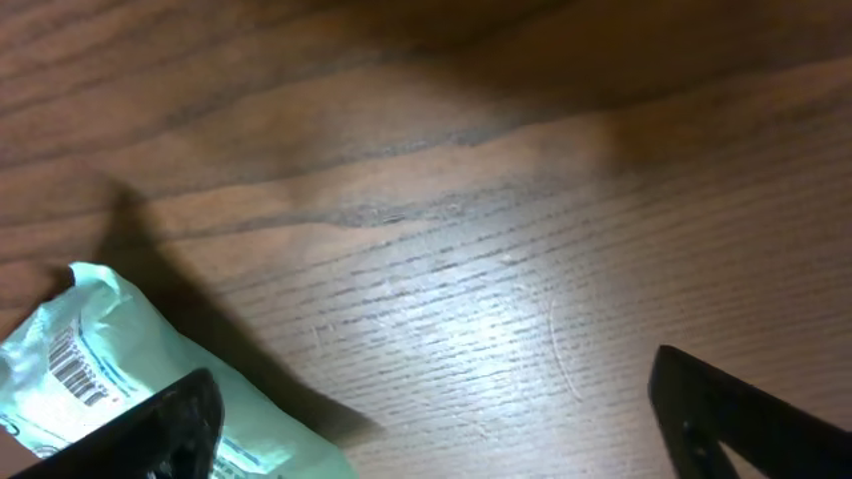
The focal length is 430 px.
- tool tip to the packet near (80, 366): 0.099 m
